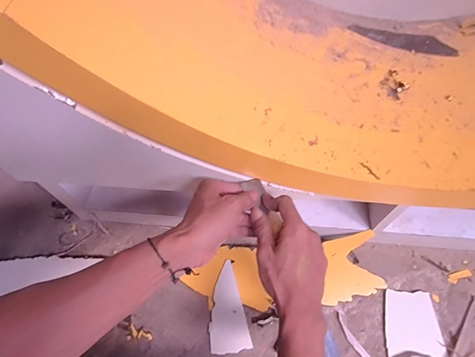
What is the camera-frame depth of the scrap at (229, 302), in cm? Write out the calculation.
Opposite edges: (226, 260), (249, 349)
True size across the line of sight ≈ 17.8 cm
Size in the image = √((249 − 226)² + (349 − 260)²) = 92 px
Focal length ≈ 320 px
Depth = focal length × true size / size in the image = 320 × 17.8 / 92 = 61.9 cm
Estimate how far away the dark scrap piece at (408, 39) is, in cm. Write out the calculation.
Opposite edges: (347, 27), (458, 55)
True size across the line of sight ≈ 19.7 cm
Size in the image = √((458 − 347)² + (55 − 27)²) = 114 px
Depth = focal length × true size / size in the image = 320 × 19.7 / 114 = 55.3 cm
